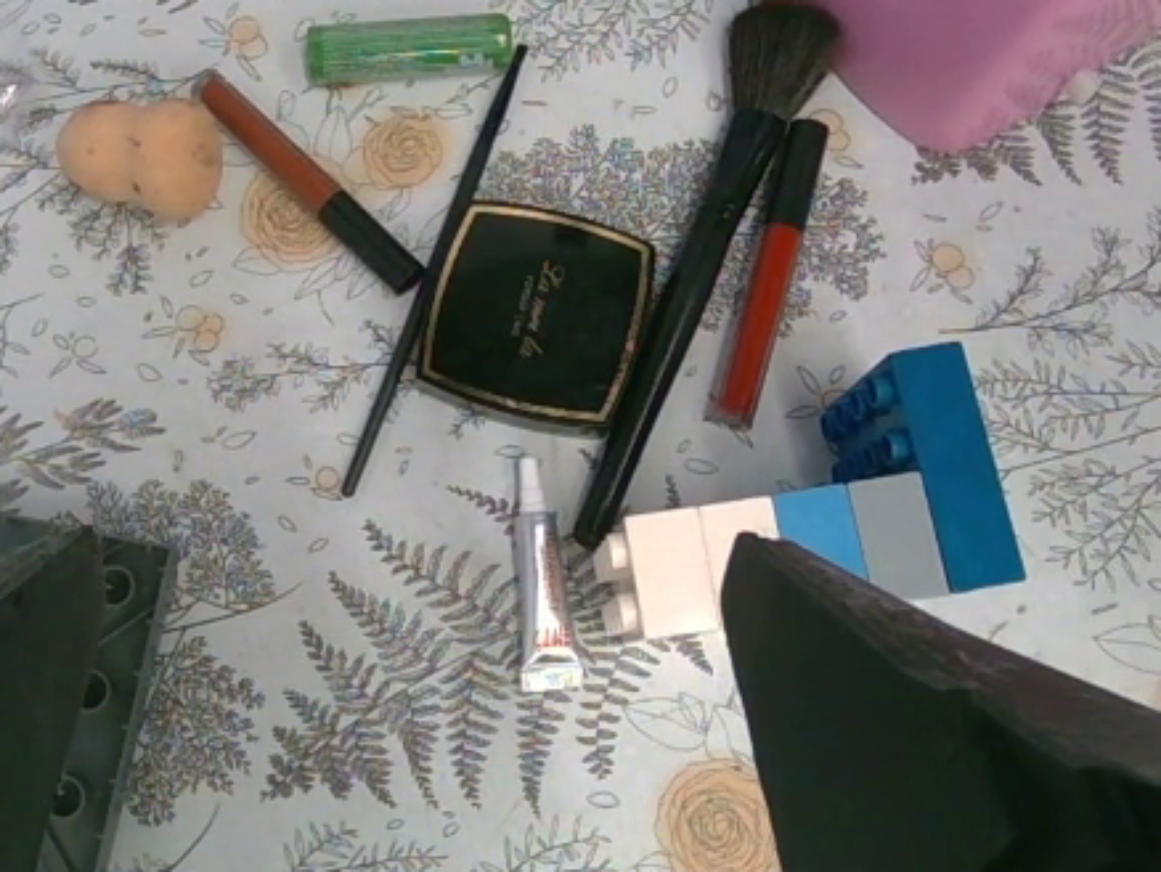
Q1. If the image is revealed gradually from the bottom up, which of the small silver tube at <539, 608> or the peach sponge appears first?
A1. the small silver tube

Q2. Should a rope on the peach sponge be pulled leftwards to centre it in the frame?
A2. no

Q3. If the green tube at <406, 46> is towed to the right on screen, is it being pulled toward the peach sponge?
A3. no

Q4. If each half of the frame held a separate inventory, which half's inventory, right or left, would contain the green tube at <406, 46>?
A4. left

